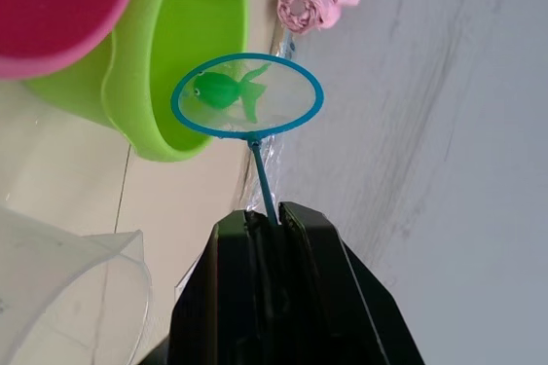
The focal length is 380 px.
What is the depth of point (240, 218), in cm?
8.3
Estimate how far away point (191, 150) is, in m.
0.216
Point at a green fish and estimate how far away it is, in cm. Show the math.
Pixel: (215, 89)
Edges: (198, 76), (262, 93)
Size in pixels = sqrt((262 - 198)^2 + (93 - 76)^2) = 66 px
Actual size: about 3.2 cm
Distance = focal length * actual size / size in pixels = 380 * 3.2 / 66 = 18.4 cm
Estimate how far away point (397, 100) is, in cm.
57.5
